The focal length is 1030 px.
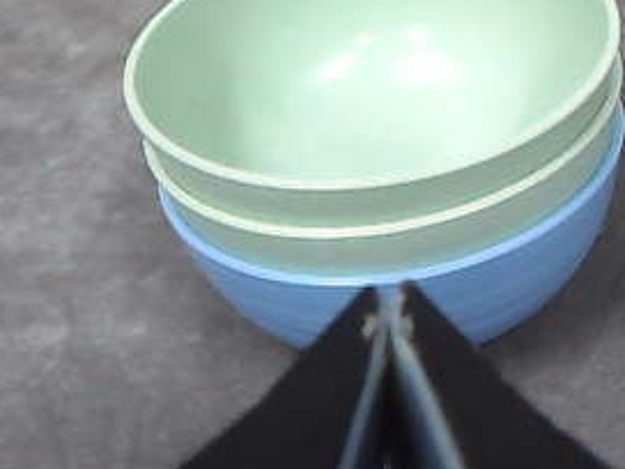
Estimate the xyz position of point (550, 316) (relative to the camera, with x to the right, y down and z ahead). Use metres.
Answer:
(0.070, 0.024, 0.305)

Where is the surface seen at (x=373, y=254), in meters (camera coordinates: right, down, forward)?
(0.014, 0.005, 0.243)

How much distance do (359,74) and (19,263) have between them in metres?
0.14

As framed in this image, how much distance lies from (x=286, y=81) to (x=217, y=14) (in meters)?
0.03

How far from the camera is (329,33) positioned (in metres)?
0.34

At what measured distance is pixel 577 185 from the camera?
0.26m

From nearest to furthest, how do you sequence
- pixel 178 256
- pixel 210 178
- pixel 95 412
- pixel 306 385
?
1. pixel 306 385
2. pixel 210 178
3. pixel 95 412
4. pixel 178 256

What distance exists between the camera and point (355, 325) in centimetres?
11.8

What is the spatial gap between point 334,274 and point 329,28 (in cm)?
11.9

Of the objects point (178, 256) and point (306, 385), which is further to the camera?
point (178, 256)

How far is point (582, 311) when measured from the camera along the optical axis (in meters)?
0.30

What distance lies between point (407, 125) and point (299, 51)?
0.143ft

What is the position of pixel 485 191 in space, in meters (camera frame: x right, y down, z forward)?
(0.040, -0.010, 0.239)

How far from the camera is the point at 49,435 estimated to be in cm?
31.0

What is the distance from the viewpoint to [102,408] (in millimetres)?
314

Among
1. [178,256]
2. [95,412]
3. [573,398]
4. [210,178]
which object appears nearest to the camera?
[210,178]

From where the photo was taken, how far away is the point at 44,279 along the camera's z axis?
0.37 meters

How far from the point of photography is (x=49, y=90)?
47.9 centimetres

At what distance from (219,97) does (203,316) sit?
2.74 inches

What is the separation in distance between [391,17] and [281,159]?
60mm

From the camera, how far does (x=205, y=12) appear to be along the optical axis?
31.5 centimetres

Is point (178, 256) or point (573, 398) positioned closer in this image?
point (573, 398)
